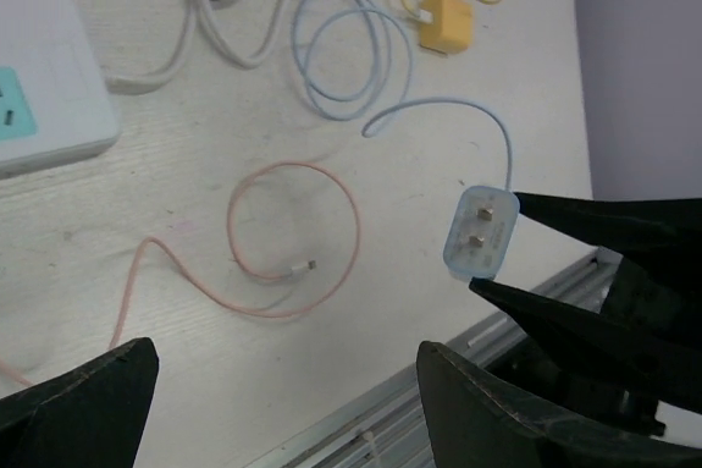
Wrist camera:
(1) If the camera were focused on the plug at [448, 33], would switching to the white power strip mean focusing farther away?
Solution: No
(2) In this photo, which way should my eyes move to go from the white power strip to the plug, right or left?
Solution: Right
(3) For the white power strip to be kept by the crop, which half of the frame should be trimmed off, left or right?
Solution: Right
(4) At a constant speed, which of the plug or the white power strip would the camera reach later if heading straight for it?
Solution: The plug
